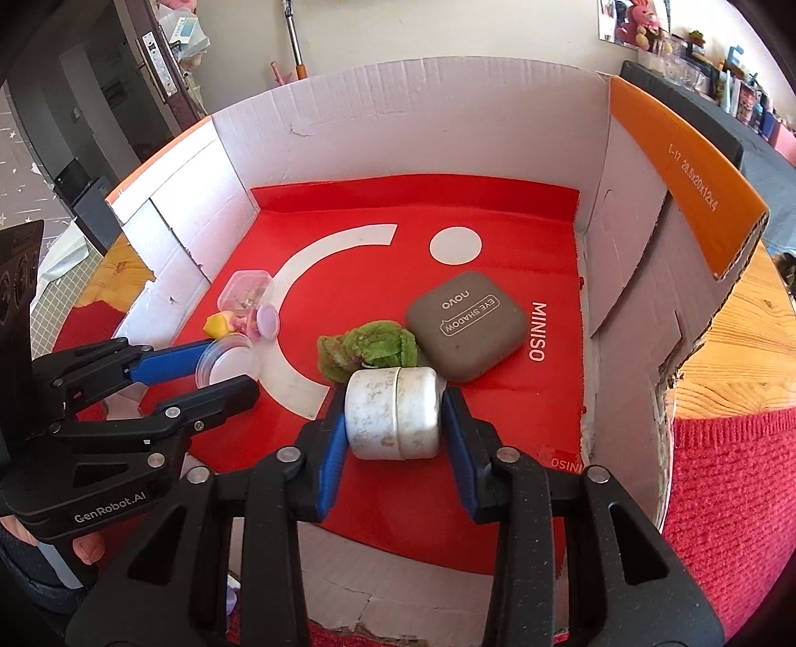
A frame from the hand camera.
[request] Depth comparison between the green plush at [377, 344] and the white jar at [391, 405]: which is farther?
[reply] green plush
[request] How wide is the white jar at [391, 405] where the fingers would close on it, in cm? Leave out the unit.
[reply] 3.2
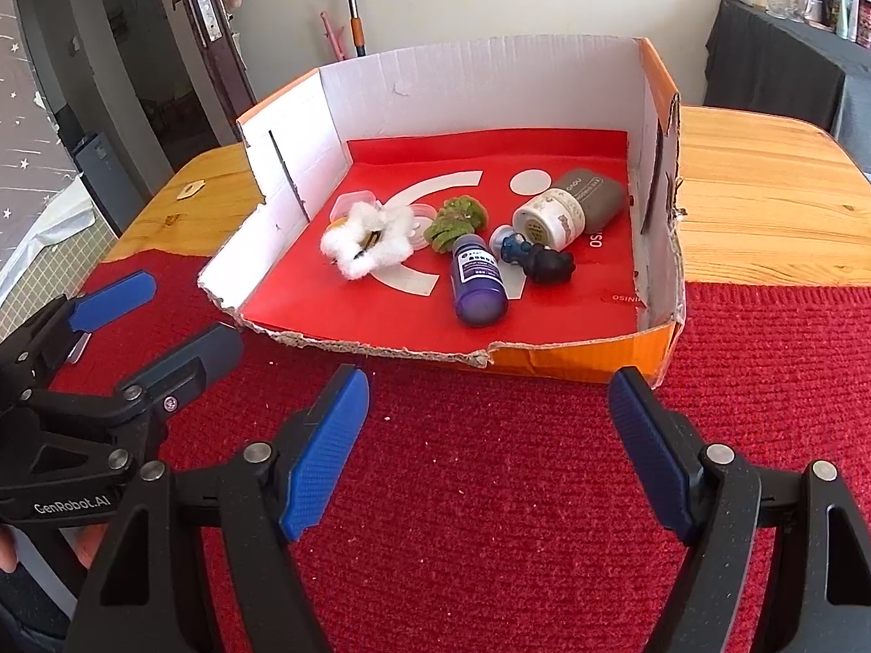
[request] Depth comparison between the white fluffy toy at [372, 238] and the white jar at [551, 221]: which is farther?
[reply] white fluffy toy
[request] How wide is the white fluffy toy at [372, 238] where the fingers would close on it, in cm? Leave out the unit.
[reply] 6.5
